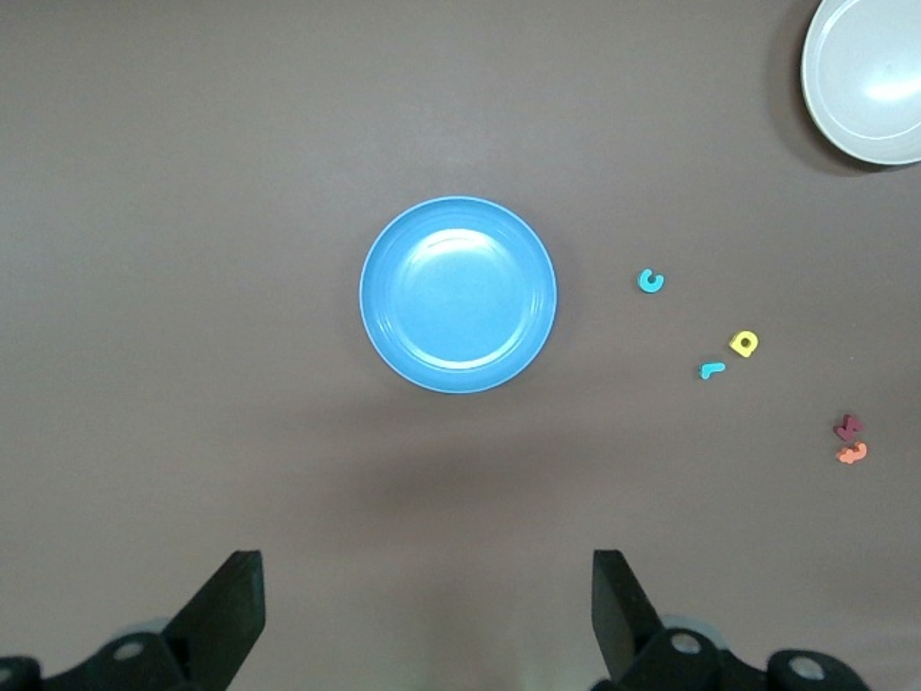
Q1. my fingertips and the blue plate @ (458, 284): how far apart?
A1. around 43.2 centimetres

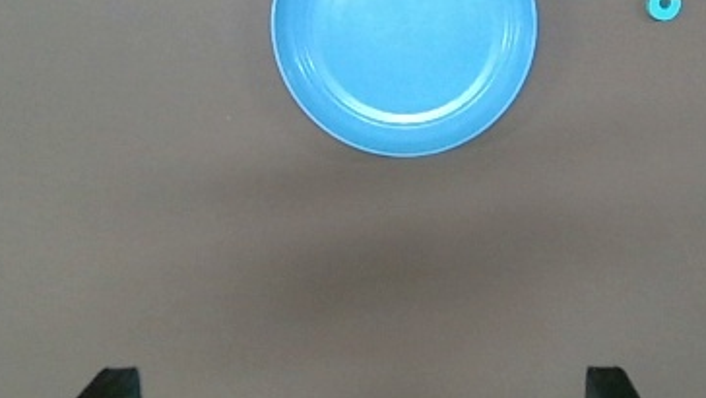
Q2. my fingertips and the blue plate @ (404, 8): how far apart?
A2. around 43.2 centimetres

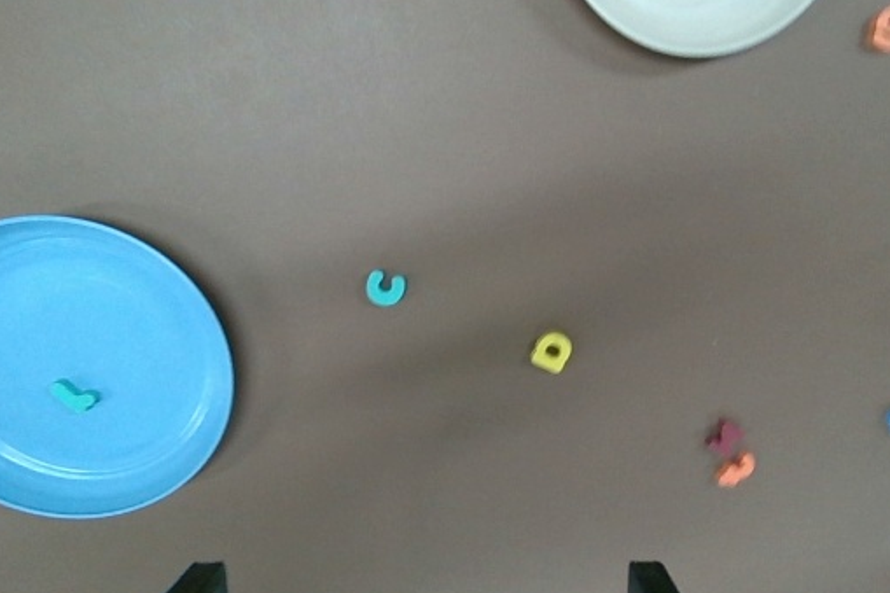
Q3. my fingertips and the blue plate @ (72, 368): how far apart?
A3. around 36.5 centimetres

